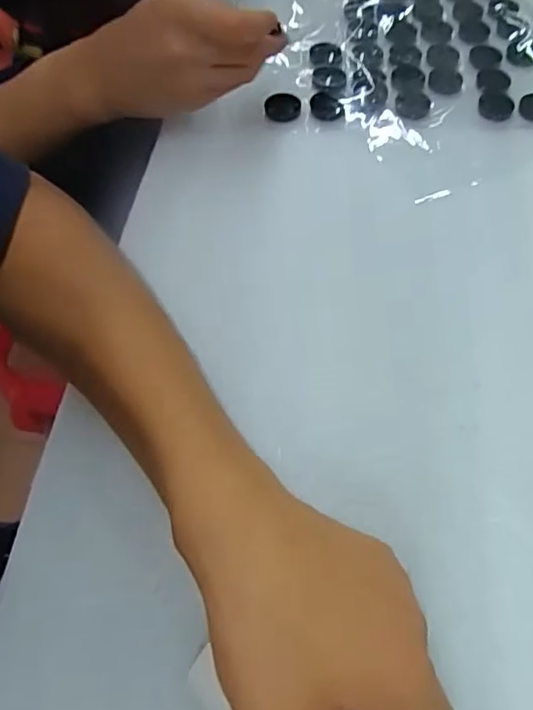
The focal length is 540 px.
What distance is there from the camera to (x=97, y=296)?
244mm

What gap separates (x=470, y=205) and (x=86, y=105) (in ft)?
1.010

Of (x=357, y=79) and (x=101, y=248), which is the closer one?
(x=101, y=248)

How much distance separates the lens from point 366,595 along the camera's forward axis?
8.18 inches

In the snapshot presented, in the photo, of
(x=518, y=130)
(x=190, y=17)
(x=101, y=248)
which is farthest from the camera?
(x=518, y=130)

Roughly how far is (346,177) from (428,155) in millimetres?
68

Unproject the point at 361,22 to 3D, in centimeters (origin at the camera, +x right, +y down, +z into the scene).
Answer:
(9.2, -32.2, 49.0)

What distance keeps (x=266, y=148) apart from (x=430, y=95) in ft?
0.502

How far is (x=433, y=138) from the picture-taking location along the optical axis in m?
0.421

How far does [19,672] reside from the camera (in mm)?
273

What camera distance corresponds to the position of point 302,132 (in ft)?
1.422

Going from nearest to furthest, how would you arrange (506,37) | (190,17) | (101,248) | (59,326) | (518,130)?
(59,326) < (101,248) < (190,17) < (518,130) < (506,37)

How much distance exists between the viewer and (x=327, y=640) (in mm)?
192

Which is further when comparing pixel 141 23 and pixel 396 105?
pixel 396 105

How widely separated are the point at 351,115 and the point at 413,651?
1.263ft

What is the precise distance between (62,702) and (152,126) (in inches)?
14.73

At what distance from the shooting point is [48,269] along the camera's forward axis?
0.814 feet

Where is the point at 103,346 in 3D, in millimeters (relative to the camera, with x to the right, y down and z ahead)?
(-63, -5, 227)

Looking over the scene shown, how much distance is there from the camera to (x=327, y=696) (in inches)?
7.25

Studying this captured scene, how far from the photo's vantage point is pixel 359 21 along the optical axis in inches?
19.33

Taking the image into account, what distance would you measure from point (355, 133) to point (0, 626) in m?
0.387

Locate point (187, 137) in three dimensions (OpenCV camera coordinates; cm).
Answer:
(-6.1, -17.7, 43.5)

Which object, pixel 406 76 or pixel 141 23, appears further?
pixel 406 76
